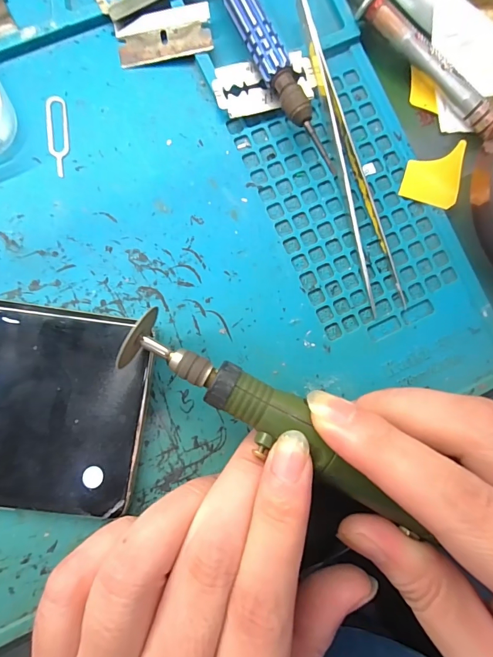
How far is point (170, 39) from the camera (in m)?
0.146
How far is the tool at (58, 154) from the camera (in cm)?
14.7
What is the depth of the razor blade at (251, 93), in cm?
15.1
